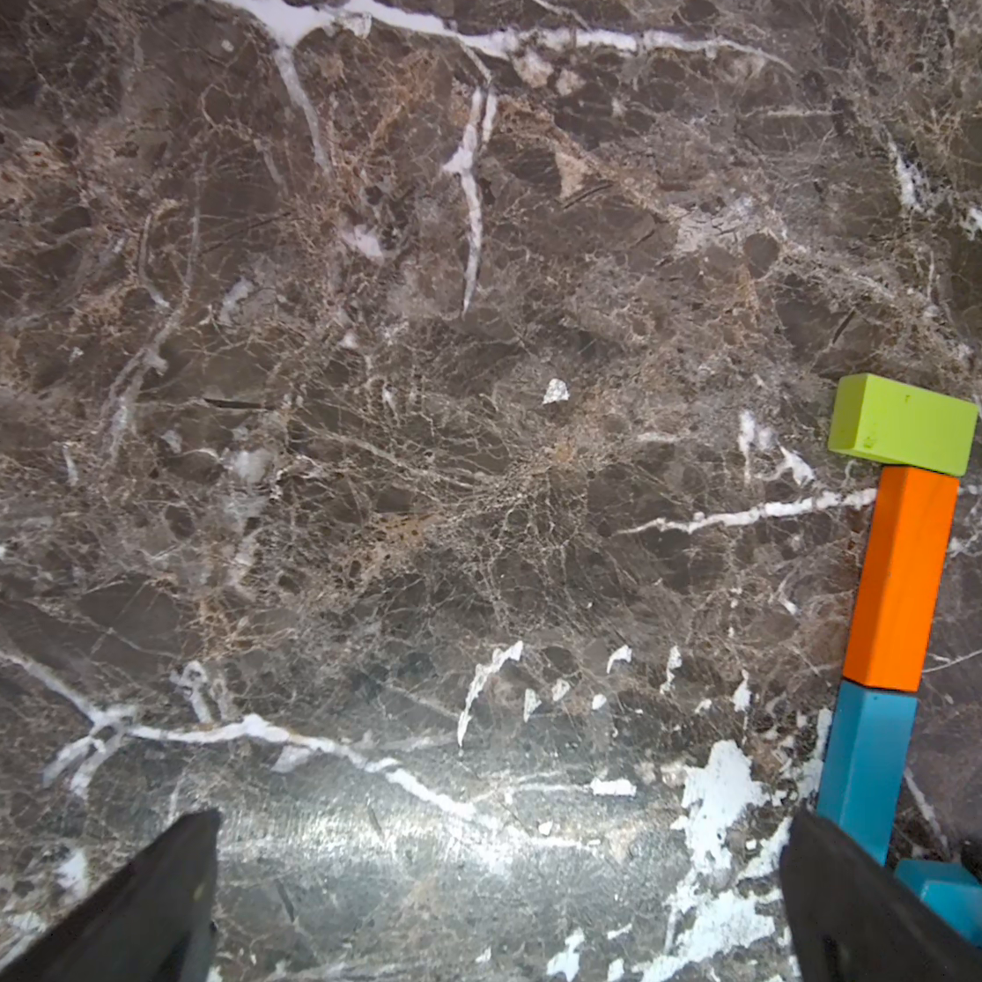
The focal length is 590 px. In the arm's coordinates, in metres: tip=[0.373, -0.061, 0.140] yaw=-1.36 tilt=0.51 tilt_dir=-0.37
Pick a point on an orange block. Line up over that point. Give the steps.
Orange block: at (917, 495)
Going straight down, the gripper lands at: (402, 645)
Offset right in the picture ≈ 0.215 m
Offset up in the picture ≈ 0.049 m
Picture right, in the arm's axes = (cos(yaw), sin(yaw)) = (cos(-1.36), sin(-1.36)) = (0.209, -0.978)
Picture up, in the arm's axes = (-sin(yaw), cos(yaw)) = (0.978, 0.209)
Move = offset right × picture right + offset up × picture up = 0.215 × (0.209, -0.978) + 0.049 × (0.978, 0.209) = (0.093, -0.200) m
New position = tip + move = (0.373, -0.061) + (0.093, -0.200) = (0.466, -0.261) m
Length of the move = √(0.093² + (-0.200)²) = 0.221 m
Lined up to begin with (within 0.02 m)? 0.221 ≥ 0.02, so no
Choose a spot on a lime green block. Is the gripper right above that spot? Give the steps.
Lime green block: at (893, 421)
Going straight down, the gripper lands at: (402, 645)
Offset right in the picture ≈ 0.201 m
Offset up in the picture ≈ 0.079 m
Picture right, in the arm's axes = (cos(yaw), sin(yaw)) = (cos(-1.36), sin(-1.36)) = (0.209, -0.978)
Picture up, in the arm's axes = (-sin(yaw), cos(yaw)) = (0.978, 0.209)
Move = offset right × picture right + offset up × picture up = 0.201 × (0.209, -0.978) + 0.079 × (0.978, 0.209) = (0.119, -0.180) m
New position = tip + move = (0.373, -0.061) + (0.119, -0.180) = (0.492, -0.241) m
Length of the move = √(0.119² + (-0.180)²) = 0.216 m
Lined up (within 0.02 m)? 0.216 ≥ 0.02, so no
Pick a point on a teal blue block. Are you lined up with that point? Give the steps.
Teal blue block: at (875, 715)
Going straight down, the gripper lands at: (402, 645)
Offset right in the picture ≈ 0.200 m
Offset up in the picture ≈ -0.040 m
Picture right, in the arm's axes = (cos(yaw), sin(yaw)) = (cos(-1.36), sin(-1.36)) = (0.209, -0.978)
Picture up, in the arm's axes = (-sin(yaw), cos(yaw)) = (0.978, 0.209)
Move = offset right × picture right + offset up × picture up = 0.200 × (0.209, -0.978) + (-0.040) × (0.978, 0.209) = (0.003, -0.204) m
New position = tip + move = (0.373, -0.061) + (0.003, -0.204) = (0.376, -0.265) m
Length of the move = √(0.003² + (-0.204)²) = 0.204 m
Lined up (within 0.02 m)? 0.204 ≥ 0.02, so no
